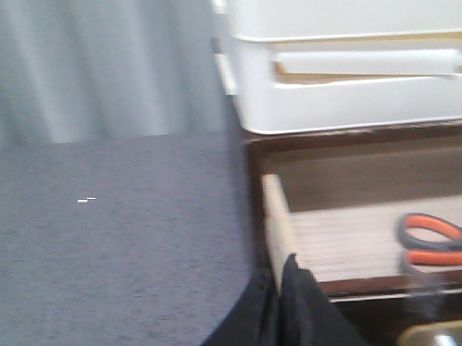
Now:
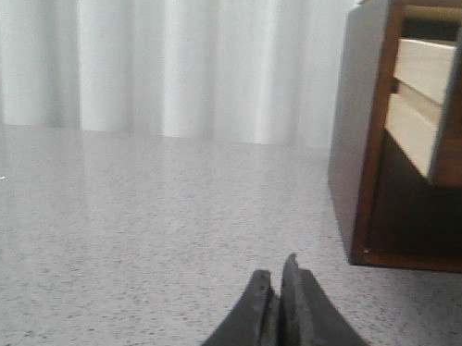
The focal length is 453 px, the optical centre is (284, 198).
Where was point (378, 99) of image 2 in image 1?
[253, 221]
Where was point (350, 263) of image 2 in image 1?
hidden
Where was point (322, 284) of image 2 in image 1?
out of view
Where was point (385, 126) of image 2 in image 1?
[263, 238]
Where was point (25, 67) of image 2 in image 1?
out of view
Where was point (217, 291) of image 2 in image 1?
out of view
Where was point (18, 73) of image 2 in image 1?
out of view
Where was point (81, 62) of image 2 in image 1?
out of view
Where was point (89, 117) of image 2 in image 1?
out of view
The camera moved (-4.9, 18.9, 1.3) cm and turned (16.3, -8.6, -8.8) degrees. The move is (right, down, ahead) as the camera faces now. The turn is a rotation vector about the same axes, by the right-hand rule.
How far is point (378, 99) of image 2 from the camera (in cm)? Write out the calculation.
In image 1: (253, 221)
Lens distortion: small
With the camera's turn undone = (253, 221) rotated by (-16.3, 8.6, 8.8) degrees = (308, 356)
Shift in y = 356 - 99 = 257 px
Pixels from centre = 356 - 198 = 158 px
Depth = (focal length * move down - pixels from centre * move ahead) / shift = (453 * 18.9 - 158 * 1.3) / 257 = (8561.7 - 205.4) / 257 = 8356.3 / 257 = 32.5 cm
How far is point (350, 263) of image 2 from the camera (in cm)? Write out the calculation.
In image 1: hidden, so can't triangulate
Depth: about 37.6 cm
